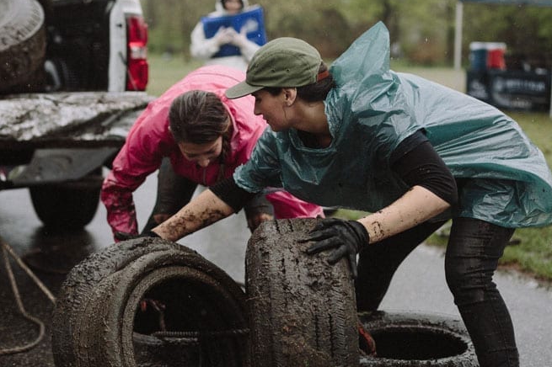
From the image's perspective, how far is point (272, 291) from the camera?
7.34 ft

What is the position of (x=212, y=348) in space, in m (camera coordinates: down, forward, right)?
(0.66, 2.89, -0.25)

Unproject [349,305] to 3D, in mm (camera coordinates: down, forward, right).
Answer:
(377, 2230, 226)

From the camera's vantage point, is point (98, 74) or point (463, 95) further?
point (98, 74)

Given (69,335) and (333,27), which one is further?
(333,27)

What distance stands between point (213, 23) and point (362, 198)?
14.5ft

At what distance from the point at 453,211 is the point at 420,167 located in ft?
1.35

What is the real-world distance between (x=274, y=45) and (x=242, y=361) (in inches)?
48.2

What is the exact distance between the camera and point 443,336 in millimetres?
3186

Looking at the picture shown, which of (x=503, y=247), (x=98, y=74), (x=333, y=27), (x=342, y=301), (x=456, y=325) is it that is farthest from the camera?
(x=333, y=27)

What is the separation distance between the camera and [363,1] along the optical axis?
37.1 metres

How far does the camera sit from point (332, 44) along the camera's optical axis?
4101 cm

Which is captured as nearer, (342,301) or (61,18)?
(342,301)

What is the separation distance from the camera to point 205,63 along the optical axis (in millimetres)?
7108

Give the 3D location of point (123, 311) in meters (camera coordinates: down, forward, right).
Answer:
(0.43, 2.42, -0.51)

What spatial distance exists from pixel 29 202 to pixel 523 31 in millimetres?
30646

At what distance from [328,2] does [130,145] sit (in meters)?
37.9

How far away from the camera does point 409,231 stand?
2.98m

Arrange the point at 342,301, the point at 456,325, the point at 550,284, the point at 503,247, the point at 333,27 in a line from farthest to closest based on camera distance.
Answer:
the point at 333,27
the point at 550,284
the point at 456,325
the point at 503,247
the point at 342,301

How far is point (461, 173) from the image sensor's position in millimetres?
2545

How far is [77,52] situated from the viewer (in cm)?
553

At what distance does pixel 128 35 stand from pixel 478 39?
112 feet

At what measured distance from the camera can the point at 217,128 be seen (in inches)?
122
